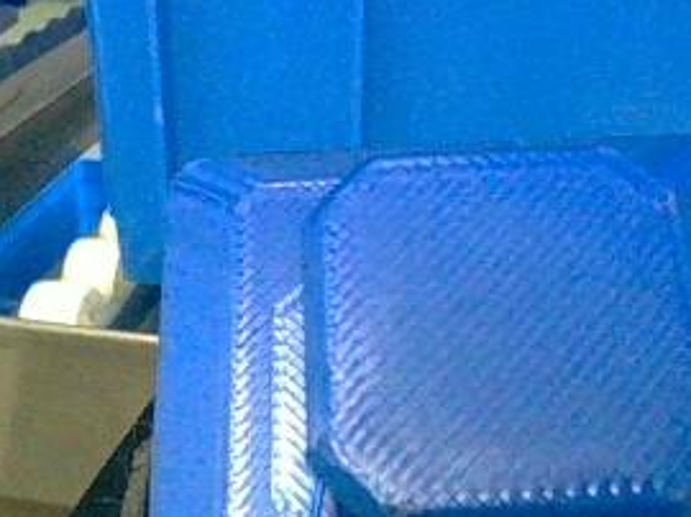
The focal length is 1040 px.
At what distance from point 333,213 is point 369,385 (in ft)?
0.04

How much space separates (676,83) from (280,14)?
4.71 inches

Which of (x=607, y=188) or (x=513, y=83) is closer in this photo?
(x=607, y=188)

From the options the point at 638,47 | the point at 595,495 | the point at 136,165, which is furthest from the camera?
the point at 136,165

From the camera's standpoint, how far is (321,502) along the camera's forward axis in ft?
0.21

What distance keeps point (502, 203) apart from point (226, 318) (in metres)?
0.02

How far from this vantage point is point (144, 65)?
328mm

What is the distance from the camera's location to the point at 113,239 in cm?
38.2

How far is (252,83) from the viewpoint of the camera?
324 mm

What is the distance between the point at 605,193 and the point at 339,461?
0.084ft

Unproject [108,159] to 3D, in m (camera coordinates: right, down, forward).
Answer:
(-0.081, -0.034, 0.352)

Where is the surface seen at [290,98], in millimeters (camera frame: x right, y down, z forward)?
(-17, -51, 324)

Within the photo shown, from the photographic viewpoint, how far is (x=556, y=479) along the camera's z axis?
0.06 meters

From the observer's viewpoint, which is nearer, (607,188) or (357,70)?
(607,188)

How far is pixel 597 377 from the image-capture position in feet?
0.21

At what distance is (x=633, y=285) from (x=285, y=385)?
0.077 feet

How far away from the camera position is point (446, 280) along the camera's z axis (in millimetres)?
68

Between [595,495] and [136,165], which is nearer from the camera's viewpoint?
[595,495]

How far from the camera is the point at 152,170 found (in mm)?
347

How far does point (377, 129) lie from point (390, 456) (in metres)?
0.27

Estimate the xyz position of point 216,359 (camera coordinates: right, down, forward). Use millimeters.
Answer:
(-9, 7, 69)

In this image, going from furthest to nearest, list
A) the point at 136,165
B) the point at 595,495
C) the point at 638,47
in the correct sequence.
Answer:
the point at 136,165
the point at 638,47
the point at 595,495

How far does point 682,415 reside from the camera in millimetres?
64
